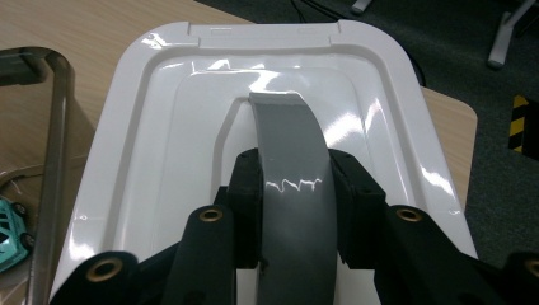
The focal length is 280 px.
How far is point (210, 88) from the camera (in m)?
0.148
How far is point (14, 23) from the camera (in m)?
0.422
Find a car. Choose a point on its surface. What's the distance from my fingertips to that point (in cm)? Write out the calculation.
Where the fingertips would meet: pixel (290, 168), depth ≈ 11.2 cm
Car: pixel (15, 238), depth ≈ 24.4 cm
Ahead = object depth - fingertip depth = 24.4 - 11.2 = 13.2 cm
Right of the fingertips ≈ -23.3 cm
Down from the fingertips ≈ 7.0 cm
Straight-line distance = √(ahead² + right² + down²) = √(13.2² + (-23.3)² + 7.0²) = 27.7 cm
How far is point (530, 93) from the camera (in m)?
1.302
